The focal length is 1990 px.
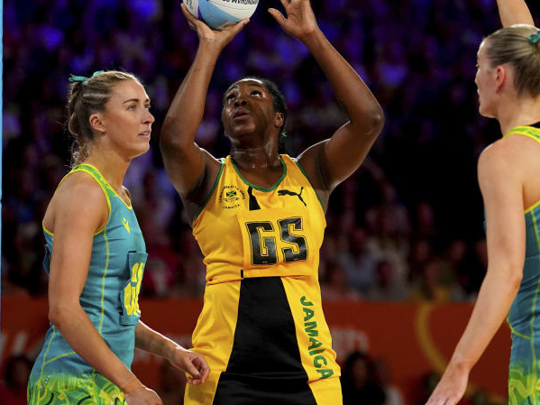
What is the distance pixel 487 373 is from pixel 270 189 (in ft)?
26.4

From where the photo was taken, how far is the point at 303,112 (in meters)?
21.8

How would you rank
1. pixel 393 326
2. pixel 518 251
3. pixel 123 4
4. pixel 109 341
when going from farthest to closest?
pixel 123 4 > pixel 393 326 > pixel 109 341 > pixel 518 251

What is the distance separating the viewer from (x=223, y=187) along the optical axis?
849 centimetres

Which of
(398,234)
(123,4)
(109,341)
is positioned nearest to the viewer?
(109,341)

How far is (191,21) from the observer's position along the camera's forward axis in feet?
29.2

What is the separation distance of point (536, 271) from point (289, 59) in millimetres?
17090

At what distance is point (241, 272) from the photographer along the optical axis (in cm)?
821

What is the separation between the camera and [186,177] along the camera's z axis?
27.2 ft

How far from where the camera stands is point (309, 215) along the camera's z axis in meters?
8.41

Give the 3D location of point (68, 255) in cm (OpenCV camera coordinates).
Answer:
(-69, 18, 686)

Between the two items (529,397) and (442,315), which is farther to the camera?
(442,315)

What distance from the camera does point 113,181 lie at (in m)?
7.62

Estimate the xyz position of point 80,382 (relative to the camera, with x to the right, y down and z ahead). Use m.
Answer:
(-0.66, 0.63, 6.97)

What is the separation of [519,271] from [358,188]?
571 inches

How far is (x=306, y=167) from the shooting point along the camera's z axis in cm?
880

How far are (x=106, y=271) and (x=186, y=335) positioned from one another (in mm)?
7657

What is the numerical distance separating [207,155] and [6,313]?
605 centimetres

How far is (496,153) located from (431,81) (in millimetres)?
17199

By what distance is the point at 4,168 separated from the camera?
18599 mm

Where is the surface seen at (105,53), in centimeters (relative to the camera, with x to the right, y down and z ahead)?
(-181, -163, 2182)

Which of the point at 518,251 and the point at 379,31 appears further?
the point at 379,31

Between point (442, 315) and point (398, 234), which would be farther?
point (398, 234)
